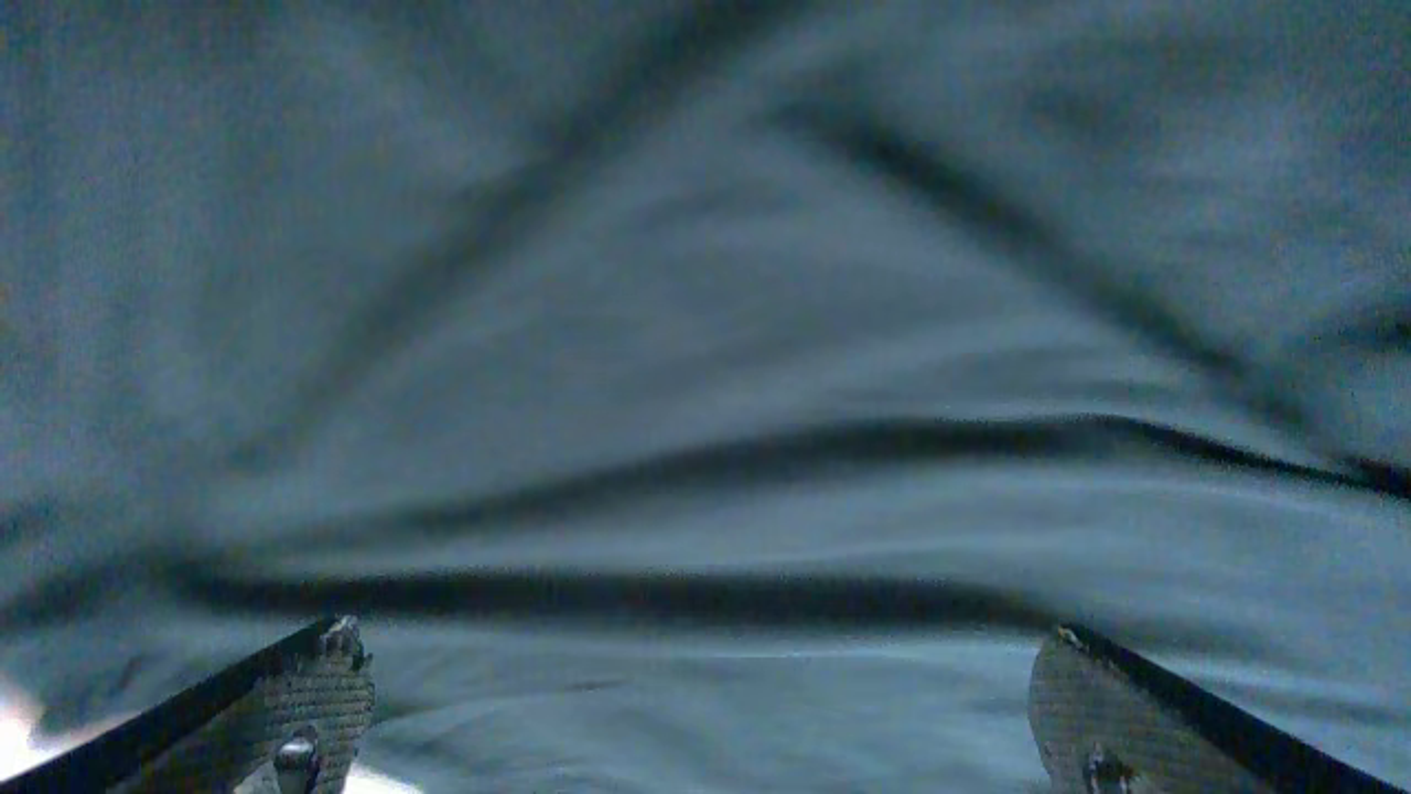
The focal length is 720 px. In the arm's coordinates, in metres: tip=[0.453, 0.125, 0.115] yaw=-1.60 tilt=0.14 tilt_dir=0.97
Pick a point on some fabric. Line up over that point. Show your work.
Fabric: at (713, 351)
Going straight down, the gripper lands at: (751, 368)
Gap right in the image: about -0.011 m
Gap up in the image: about 0.005 m
Image right, in the arm's axes = (cos(yaw), sin(yaw)) = (cos(-1.60), sin(-1.60)) = (-0.029, -1.000)
Image up, in the arm's axes = (-sin(yaw), cos(yaw)) = (1.000, -0.029)
Move = gap right * image right + gap up * image up = -0.011 * (-0.029, -1.000) + 0.005 * (1.000, -0.029) = (0.005, 0.011) m
Target = tip + move = (0.453, 0.125) + (0.005, 0.011) = (0.458, 0.136) m
Length of the move = sqrt(0.005^2 + 0.011^2) = 0.012 m
Already lined up (within 0.02 m)? 0.012 < 0.02, so yes
